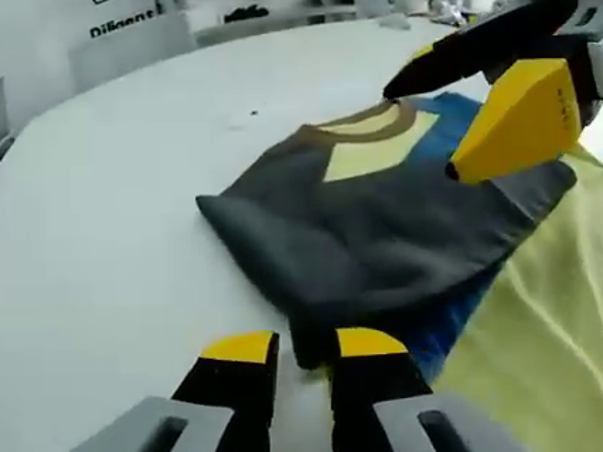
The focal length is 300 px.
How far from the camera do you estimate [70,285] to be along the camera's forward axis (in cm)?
16.9

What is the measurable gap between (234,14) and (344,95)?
1.89 metres

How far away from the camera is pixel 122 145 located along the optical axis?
0.32 m

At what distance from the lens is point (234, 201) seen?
0.656 ft

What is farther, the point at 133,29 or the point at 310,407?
the point at 133,29

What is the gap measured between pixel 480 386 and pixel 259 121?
312mm

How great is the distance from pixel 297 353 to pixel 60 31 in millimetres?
2568

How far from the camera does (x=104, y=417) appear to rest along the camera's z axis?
107mm

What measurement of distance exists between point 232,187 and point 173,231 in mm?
58

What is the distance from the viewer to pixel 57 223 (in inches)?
8.68

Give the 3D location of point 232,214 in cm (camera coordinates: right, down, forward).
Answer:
(-4.4, -0.7, 18.9)

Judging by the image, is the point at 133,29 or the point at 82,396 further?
the point at 133,29

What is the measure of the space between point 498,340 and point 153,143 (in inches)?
14.25

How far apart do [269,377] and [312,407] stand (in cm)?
5.3

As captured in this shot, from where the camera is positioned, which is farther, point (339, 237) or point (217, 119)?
point (217, 119)

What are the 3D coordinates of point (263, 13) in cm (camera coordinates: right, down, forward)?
(-25.2, -144.5, 167.5)

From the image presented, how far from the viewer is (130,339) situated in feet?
0.47

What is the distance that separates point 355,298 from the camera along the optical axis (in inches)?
5.55

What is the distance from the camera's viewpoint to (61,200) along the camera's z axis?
0.25 meters

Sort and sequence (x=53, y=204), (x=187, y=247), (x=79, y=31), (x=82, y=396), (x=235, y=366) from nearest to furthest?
1. (x=235, y=366)
2. (x=82, y=396)
3. (x=187, y=247)
4. (x=53, y=204)
5. (x=79, y=31)

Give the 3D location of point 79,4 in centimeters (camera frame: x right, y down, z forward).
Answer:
(-165.1, -157.6, 129.1)

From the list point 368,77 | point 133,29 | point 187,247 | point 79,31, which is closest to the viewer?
point 187,247

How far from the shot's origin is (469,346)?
12.4 cm
